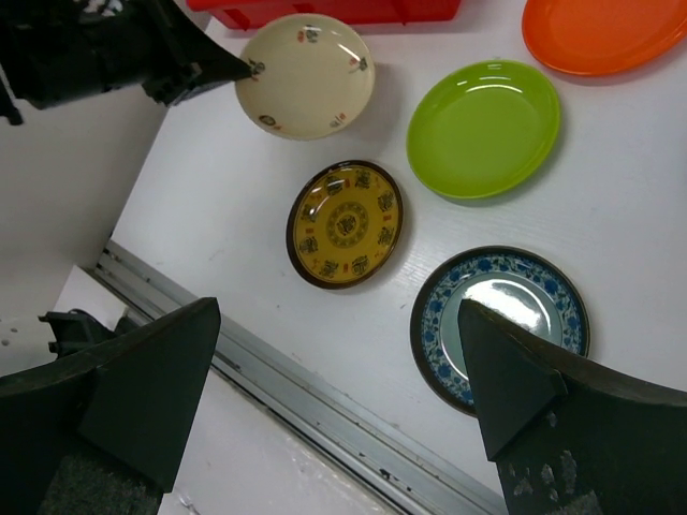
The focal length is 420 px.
Ignoring horizontal offset, is the blue-patterned plate at [509, 279] down or up from the orange plate at [593, 38] in the frame?
Down
Which way must the blue-patterned plate at [509, 279] move, left or right in the image, to line up with the gripper?
Left
As pictured, are the gripper fingers to the right or the left of the cream plate at [311, 86]?
Right
in this photo, which way does the cream plate at [311, 86] have to slide to end up at the orange plate at [593, 38]: right or left?
Right
The blue-patterned plate at [509, 279] stays where it is. Does the cream plate at [311, 86] need to move up or down in the image to get there?
Down
